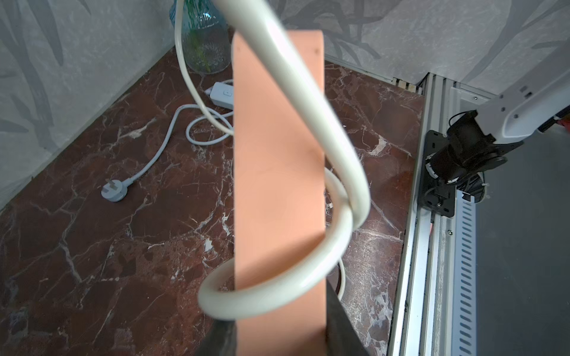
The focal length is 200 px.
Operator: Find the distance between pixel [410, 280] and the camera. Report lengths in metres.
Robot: 0.361 metres
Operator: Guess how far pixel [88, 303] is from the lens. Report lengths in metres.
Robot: 0.314 metres
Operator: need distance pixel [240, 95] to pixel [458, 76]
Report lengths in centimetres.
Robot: 76.8 centimetres
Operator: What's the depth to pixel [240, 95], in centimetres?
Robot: 6.7 centimetres
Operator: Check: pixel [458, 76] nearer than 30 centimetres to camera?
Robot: Nope
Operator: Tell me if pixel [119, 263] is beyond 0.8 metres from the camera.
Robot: Nope
